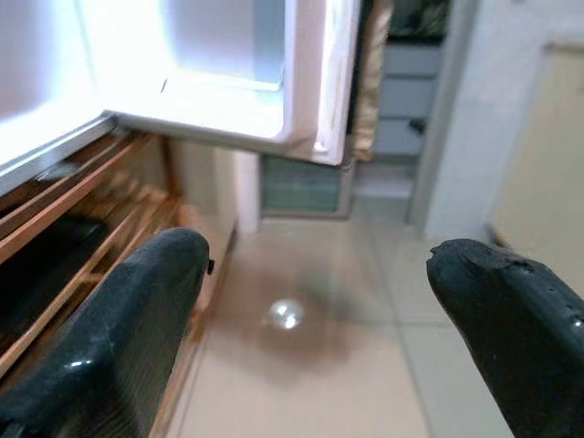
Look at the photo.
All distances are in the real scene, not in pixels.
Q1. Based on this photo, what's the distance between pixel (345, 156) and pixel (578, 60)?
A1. The direct distance between pixel (345, 156) and pixel (578, 60) works out to 32.9 in.

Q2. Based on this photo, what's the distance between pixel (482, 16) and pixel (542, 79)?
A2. The direct distance between pixel (482, 16) and pixel (542, 79) works out to 10.3 in.

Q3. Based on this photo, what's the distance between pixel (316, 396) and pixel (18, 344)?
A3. The direct distance between pixel (316, 396) and pixel (18, 344) works out to 25.2 in.

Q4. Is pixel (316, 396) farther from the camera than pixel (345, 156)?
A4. yes

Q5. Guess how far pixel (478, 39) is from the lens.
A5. In this image, the depth of pixel (478, 39) is roughly 41.1 in.

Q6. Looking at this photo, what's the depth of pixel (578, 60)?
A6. The estimated depth of pixel (578, 60) from the camera is 37.0 in.

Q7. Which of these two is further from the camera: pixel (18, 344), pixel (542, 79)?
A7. Between pixel (18, 344) and pixel (542, 79), the object deeper in the scene is pixel (542, 79).

